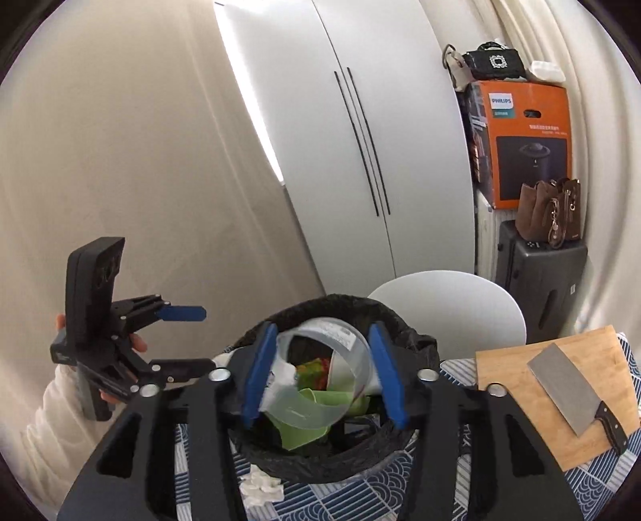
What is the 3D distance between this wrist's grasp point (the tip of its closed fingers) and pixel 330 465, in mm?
135

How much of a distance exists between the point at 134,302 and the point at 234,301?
0.727 metres

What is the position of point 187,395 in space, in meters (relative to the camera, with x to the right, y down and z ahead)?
(-0.048, 0.047, 0.072)

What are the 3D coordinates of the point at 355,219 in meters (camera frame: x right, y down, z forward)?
(0.196, -0.260, 1.333)

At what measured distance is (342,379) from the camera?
34.5 centimetres

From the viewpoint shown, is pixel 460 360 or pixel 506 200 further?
pixel 506 200

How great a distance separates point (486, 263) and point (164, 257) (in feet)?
4.697

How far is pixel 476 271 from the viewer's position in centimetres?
127.2

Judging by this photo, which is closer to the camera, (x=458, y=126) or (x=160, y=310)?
(x=160, y=310)

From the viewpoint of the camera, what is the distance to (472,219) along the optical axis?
43.53 inches

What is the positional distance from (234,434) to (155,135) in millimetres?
865

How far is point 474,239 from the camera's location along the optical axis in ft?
3.816

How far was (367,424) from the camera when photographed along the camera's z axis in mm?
302

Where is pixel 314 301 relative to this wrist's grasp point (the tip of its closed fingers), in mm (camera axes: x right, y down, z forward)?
(-9, 16, 230)

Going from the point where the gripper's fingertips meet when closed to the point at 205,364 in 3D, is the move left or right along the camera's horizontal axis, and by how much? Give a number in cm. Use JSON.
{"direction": "left", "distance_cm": 9.1}

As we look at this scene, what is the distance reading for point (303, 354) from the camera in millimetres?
390

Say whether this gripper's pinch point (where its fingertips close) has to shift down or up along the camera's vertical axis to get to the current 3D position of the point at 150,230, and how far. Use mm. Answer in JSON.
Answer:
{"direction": "up", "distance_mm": 146}

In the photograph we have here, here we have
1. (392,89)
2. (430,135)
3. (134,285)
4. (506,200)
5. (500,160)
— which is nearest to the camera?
(134,285)

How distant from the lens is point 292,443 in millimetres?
241

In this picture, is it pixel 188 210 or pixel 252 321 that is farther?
pixel 252 321

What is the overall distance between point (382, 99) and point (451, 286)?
926 mm

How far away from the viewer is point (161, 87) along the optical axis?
1.915ft

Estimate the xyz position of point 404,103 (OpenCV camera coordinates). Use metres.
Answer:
(0.386, -0.742, 0.902)

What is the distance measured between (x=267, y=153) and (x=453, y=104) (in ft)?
3.230

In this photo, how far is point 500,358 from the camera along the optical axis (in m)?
0.316

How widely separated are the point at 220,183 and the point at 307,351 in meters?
0.791

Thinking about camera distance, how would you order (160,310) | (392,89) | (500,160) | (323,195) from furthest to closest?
(323,195) > (392,89) > (500,160) > (160,310)
